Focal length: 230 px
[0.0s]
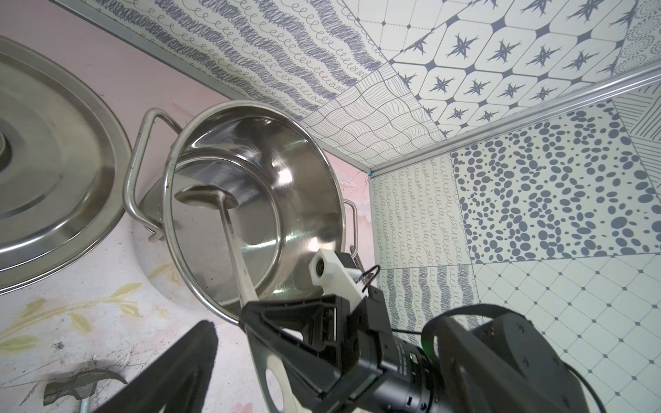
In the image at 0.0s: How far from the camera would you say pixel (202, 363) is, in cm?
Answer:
I'd say 8.7 centimeters.
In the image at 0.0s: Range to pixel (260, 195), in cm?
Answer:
Around 46.8 centimeters.
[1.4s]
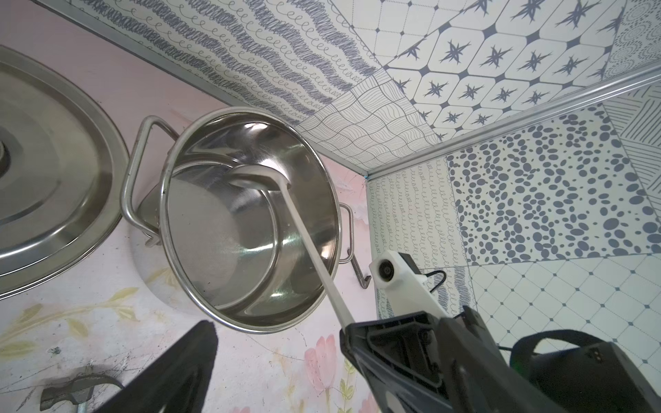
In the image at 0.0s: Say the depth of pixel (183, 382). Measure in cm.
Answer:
It's about 7.7 centimeters away.
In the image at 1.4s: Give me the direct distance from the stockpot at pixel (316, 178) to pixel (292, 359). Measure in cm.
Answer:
Roughly 34.0 centimeters in a straight line.
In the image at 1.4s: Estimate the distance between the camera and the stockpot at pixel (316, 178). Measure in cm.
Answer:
40.5 centimeters or so.
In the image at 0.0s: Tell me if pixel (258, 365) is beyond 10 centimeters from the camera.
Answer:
yes
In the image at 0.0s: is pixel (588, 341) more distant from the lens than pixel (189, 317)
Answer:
yes
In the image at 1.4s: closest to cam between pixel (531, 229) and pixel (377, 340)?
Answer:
Pixel (377, 340), by the look of it.
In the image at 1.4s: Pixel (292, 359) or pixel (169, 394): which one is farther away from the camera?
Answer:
Pixel (292, 359), by depth.
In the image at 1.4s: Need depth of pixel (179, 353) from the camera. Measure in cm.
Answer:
The camera is 7.5 centimeters from pixel (179, 353).
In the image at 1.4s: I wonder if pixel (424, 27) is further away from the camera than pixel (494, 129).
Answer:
no
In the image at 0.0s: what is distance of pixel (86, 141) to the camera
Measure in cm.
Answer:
Its depth is about 28.7 centimeters.
